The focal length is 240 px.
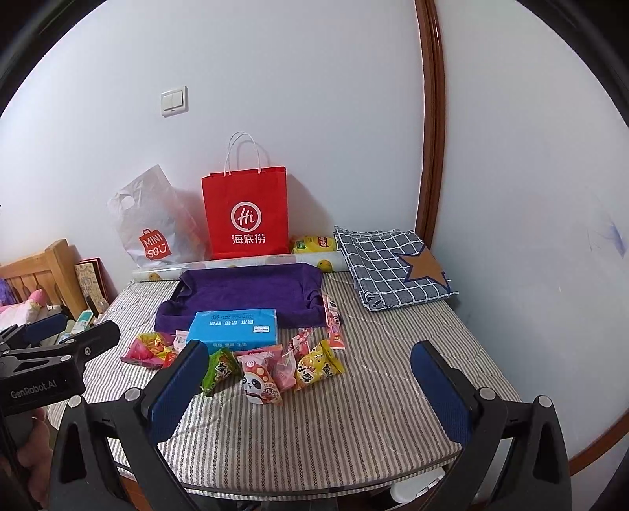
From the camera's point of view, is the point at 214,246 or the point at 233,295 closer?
the point at 233,295

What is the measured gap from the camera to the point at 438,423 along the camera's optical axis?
27.1 cm

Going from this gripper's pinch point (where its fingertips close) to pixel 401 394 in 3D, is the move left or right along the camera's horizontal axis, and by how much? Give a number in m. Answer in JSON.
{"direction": "right", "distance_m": 0.142}

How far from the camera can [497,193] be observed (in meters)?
0.430

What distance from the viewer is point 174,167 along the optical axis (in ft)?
1.996

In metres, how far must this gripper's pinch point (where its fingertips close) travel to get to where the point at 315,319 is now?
0.343

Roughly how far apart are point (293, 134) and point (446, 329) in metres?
0.645

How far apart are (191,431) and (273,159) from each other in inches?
26.84

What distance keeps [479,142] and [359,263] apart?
469 mm

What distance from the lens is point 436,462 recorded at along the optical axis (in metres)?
0.220

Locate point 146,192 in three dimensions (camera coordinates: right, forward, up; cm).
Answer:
(-41.9, 48.8, 20.5)

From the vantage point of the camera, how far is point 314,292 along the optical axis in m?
0.518

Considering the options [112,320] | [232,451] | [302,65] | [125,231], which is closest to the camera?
[232,451]

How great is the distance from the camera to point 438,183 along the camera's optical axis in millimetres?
669

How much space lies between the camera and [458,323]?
468 millimetres

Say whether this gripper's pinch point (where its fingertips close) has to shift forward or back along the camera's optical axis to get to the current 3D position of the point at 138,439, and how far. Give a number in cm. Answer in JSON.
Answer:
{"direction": "back", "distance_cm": 8.6}

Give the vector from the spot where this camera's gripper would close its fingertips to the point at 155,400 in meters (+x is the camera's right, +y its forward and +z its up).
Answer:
(-0.054, -0.067, -0.007)

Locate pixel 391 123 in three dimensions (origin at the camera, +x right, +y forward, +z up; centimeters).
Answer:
(24.9, 61.6, 46.2)

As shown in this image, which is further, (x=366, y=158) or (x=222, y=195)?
(x=366, y=158)

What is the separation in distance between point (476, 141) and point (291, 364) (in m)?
0.679

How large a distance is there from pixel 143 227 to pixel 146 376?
1.372ft

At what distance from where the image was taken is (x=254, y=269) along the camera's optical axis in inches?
24.52

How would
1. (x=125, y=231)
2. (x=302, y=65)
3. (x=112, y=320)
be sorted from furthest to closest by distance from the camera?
(x=125, y=231) > (x=302, y=65) > (x=112, y=320)

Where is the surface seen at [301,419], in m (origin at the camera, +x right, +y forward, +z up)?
(-0.013, 0.297, -0.207)

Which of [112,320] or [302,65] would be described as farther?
[302,65]

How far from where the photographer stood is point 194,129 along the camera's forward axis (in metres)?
0.561

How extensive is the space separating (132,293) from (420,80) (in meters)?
1.101
